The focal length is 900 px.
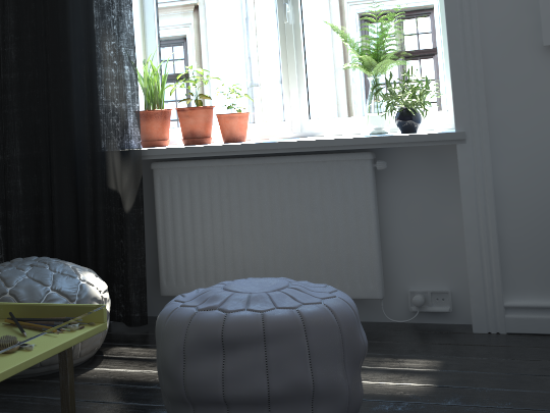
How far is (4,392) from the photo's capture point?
3.14 meters

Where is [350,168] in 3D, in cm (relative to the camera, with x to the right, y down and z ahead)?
(31, -16, 378)

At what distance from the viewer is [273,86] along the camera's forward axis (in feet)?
14.2

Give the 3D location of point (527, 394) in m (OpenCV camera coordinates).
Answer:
(0.74, 0.54, 2.90)

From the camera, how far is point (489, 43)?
353cm

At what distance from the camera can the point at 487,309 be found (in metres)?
3.64

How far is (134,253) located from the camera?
3.92 metres

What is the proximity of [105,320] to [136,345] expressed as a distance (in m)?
1.29

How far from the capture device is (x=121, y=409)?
2900 mm

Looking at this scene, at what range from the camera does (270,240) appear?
392cm

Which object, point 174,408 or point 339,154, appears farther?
point 339,154

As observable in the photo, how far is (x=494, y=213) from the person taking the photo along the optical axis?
3.58 m

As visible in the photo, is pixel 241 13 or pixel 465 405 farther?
pixel 241 13

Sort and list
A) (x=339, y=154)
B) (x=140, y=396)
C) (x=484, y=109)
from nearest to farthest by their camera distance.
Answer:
(x=140, y=396) → (x=484, y=109) → (x=339, y=154)

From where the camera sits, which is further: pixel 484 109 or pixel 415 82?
pixel 415 82

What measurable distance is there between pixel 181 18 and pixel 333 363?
7.93 ft

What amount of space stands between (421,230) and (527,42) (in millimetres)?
875

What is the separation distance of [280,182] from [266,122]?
0.56 meters

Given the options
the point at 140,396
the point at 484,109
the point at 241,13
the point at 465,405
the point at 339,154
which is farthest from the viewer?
the point at 241,13

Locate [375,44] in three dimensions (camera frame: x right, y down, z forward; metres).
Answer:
(0.44, -0.70, 3.92)

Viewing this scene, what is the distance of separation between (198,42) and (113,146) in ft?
2.63

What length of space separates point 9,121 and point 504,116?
2152 millimetres

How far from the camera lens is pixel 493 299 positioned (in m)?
3.62
